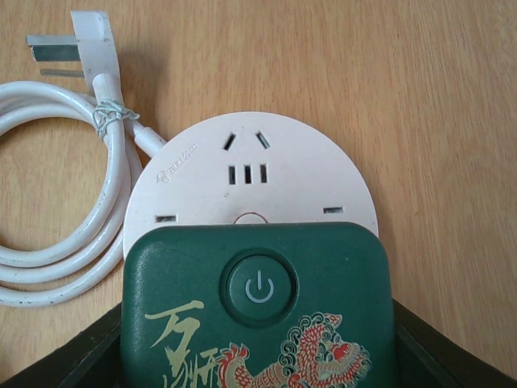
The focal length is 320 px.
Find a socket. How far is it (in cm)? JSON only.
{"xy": [241, 167], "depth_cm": 13.0}
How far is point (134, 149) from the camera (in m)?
0.152
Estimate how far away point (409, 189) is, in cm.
15.7
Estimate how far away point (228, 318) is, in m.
0.061
